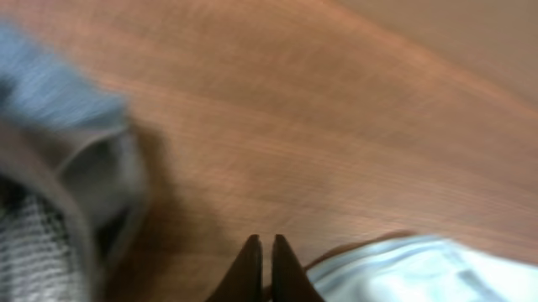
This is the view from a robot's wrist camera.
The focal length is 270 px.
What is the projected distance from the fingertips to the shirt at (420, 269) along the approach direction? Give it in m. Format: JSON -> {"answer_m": 0.049}
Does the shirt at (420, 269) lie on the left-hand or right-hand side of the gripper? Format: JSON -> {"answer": "right"}
